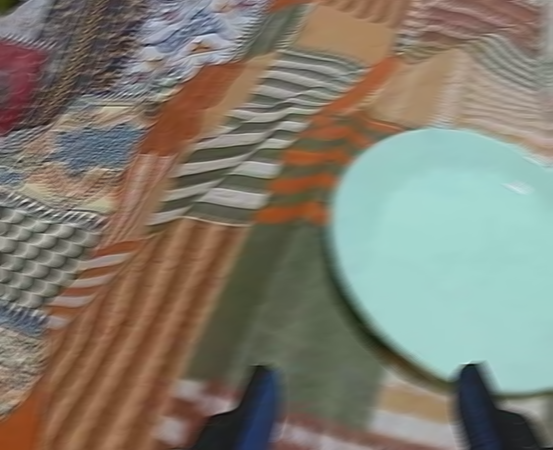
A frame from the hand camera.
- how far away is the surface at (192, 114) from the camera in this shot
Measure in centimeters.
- Approx. 43.7 cm.
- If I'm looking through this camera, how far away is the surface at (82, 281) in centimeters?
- Approx. 36.1 cm.
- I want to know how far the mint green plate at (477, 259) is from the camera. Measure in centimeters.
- Approx. 23.2 cm.
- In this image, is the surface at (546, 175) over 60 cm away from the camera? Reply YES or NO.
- NO.
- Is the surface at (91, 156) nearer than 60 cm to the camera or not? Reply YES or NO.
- YES.
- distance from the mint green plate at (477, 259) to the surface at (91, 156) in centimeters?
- Approx. 42.2 cm.
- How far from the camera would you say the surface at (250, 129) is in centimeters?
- Approx. 34.8 cm.
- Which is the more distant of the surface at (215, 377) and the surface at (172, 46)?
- The surface at (172, 46).
